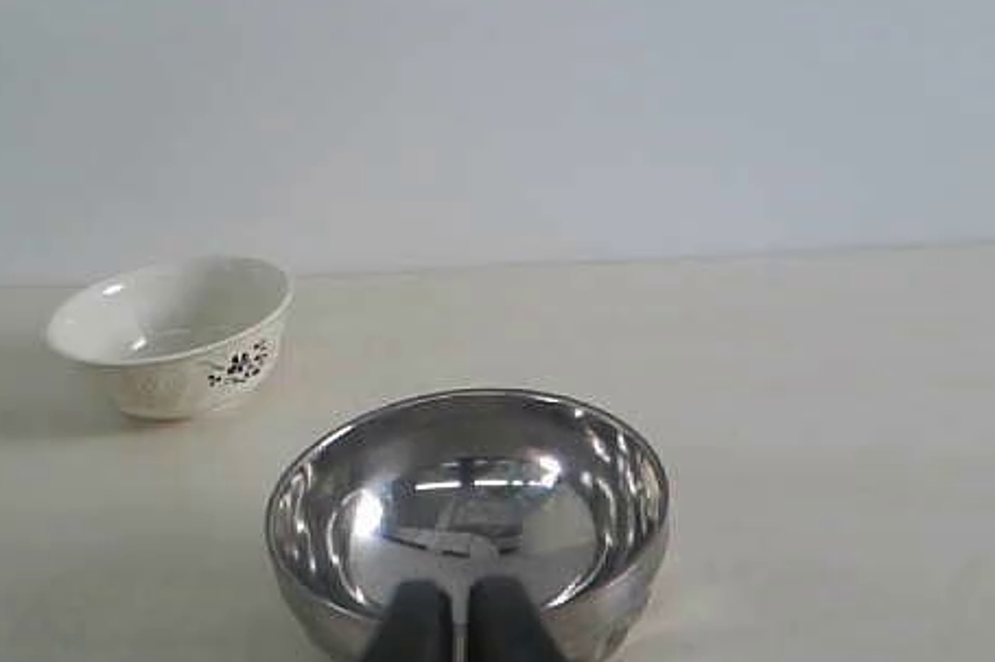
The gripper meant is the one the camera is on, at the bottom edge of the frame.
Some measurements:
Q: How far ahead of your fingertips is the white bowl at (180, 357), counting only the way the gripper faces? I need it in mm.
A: 385
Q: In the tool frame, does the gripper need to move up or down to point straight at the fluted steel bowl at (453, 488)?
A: down
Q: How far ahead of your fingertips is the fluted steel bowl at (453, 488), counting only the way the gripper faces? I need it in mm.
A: 268
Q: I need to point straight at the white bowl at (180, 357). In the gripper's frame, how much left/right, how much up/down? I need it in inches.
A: left: 5.2, down: 4.1
